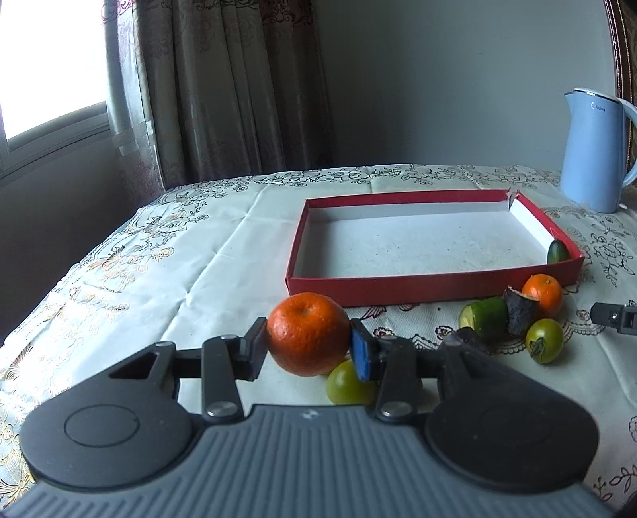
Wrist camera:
Query: Locate a green fruit and estimate the distance from the camera (cm). Don't guess: give "null" if it isn't shown.
Result: (x=345, y=383), 16.5 centimetres
Query: Guess how far the red tray at pixel (x=434, y=284) is from the lens. Use cm. Answer in a sentence. Don't guess: give "null" if it isn't shown.
Result: The range from the camera to the red tray at pixel (x=434, y=284) is 23.4 centimetres.
